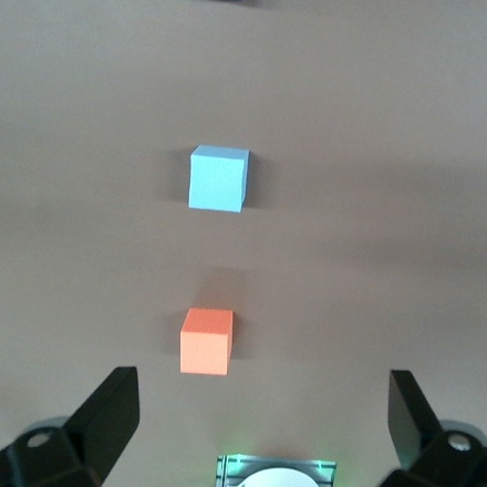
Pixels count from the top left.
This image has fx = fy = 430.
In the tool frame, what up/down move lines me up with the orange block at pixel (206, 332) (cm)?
12.4 down
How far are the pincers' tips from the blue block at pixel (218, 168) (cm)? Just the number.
33.7
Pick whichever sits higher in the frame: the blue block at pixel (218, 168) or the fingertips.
the blue block at pixel (218, 168)
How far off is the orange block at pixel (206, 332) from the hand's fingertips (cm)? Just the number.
40.5
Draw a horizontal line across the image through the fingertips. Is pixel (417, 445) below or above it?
below
